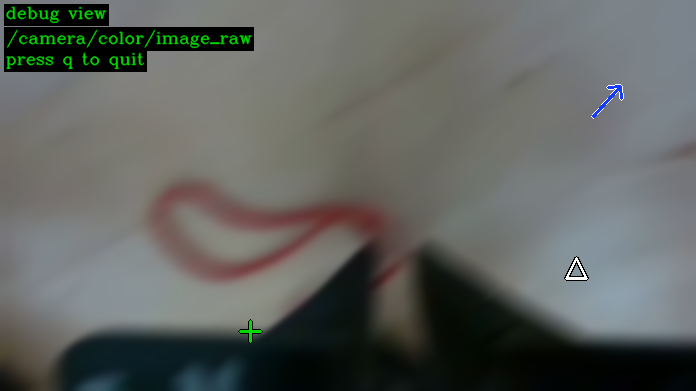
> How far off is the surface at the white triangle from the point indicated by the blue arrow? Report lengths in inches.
2.2 in.
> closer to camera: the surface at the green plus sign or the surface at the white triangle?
The surface at the white triangle.
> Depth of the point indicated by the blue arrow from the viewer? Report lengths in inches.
3.4 in.
